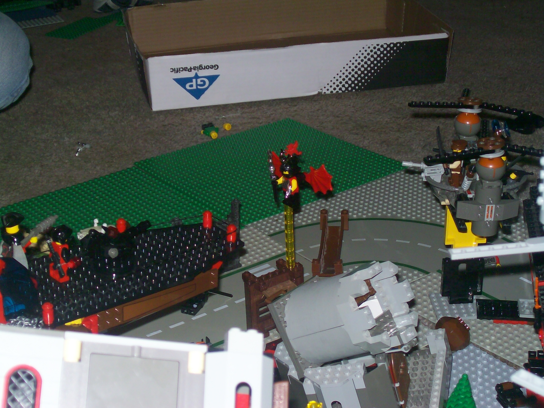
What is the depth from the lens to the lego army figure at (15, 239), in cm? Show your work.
Edges: (17, 212), (21, 264)
True span across the view ≈ 4.0 cm
Span in pixels = √((21 - 17)² + (264 - 212)²) = 52 px
Focal length ≈ 1100 px
Depth = focal length · true span / span in pixels = 1100 · 4.0 / 52 = 84.6 cm
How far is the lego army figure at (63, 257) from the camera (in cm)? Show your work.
Edges: (62, 224), (65, 281)
True span across the view ≈ 4.4 cm
Span in pixels = √((65 - 62)² + (281 - 224)²) = 57 px
Depth = focal length · true span / span in pixels = 1100 · 4.4 / 57 = 84.9 cm
